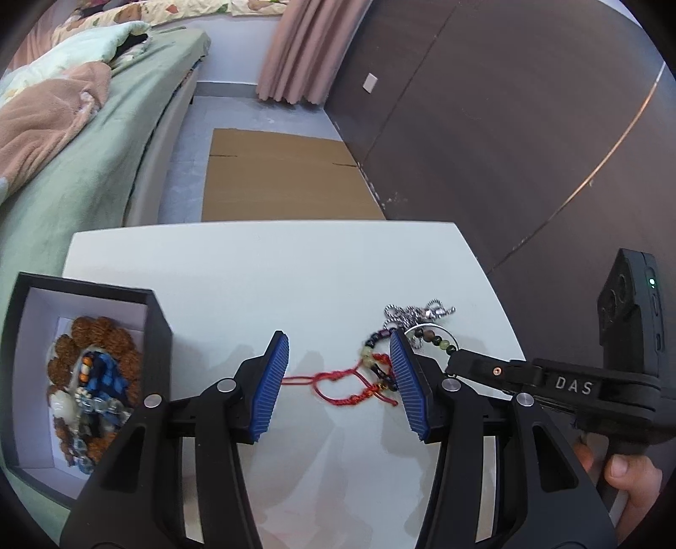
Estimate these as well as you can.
How far is point (360, 144) from where the picture was taken? Measure in centimeters.
about 116.4 cm
Which object, point (532, 260) or point (276, 327), has more distance to the camera?
point (532, 260)
Between point (179, 332) and point (322, 137), which is at greater depth?
point (322, 137)
how far between point (179, 332) and point (322, 137)
Measure in centimeters.
about 133.2 cm
Tell me the distance from the viewpoint to point (448, 90). Measure in centimeters.
about 66.9 cm
how far away is point (337, 87) from the camera in this shot
Measure in centimeters.
about 131.3 cm
